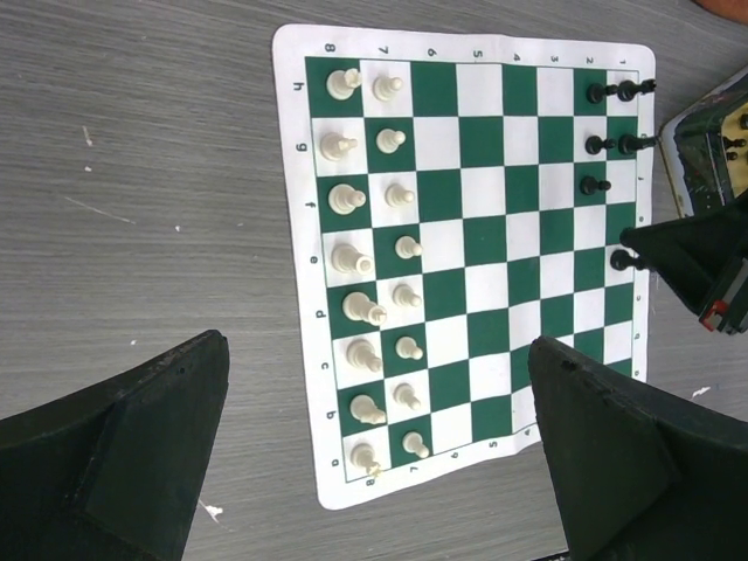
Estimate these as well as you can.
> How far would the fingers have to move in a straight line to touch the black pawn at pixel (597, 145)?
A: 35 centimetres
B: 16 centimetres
A
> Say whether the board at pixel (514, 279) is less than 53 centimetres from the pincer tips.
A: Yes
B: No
A
